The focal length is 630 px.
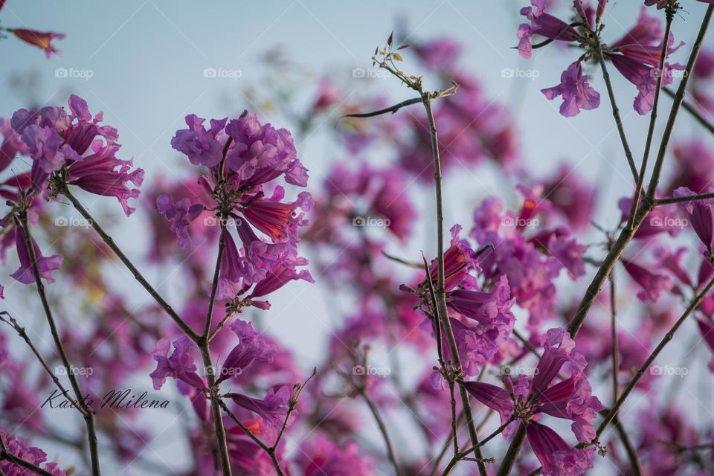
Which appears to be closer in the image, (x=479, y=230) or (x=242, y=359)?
(x=242, y=359)

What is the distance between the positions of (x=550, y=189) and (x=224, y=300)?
493cm

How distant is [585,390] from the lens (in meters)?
1.77

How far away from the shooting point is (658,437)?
4.27 meters

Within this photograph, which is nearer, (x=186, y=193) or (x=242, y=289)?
(x=242, y=289)

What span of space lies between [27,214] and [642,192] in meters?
1.98

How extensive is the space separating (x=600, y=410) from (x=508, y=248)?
0.96 m

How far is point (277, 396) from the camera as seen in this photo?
1.93 meters

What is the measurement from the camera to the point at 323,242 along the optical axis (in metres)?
5.80

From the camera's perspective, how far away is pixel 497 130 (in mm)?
6762

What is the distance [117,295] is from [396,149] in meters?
3.17

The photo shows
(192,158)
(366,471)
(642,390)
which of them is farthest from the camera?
(642,390)

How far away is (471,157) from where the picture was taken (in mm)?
7070

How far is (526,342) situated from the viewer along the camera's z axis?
2277mm

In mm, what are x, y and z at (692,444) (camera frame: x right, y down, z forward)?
(2279, 1401, 4254)

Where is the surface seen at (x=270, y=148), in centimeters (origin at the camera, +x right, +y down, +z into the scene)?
(-26, -27, 186)

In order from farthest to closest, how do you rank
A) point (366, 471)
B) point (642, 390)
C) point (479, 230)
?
point (642, 390), point (366, 471), point (479, 230)

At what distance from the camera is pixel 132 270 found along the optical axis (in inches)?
69.4

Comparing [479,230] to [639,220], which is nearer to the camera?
[639,220]

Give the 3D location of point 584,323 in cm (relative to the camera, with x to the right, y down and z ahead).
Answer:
(211, 79, 580)

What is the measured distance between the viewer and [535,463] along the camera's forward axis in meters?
4.22

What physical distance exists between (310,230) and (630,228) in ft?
13.0

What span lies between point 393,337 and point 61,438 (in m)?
2.33
